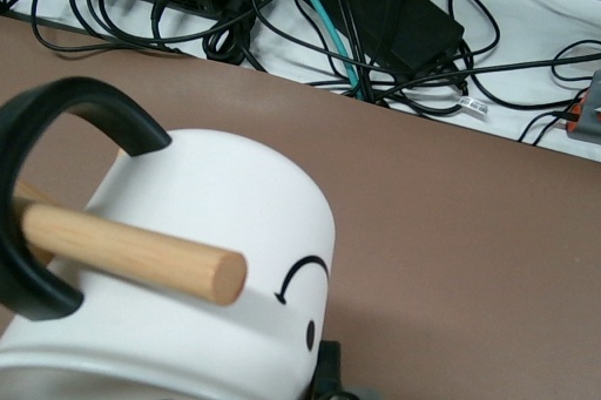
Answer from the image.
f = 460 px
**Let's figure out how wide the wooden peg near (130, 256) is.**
11 millimetres.

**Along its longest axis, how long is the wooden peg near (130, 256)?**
51 millimetres.

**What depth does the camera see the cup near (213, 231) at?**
126 millimetres.

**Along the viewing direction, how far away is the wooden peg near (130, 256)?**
97 millimetres.

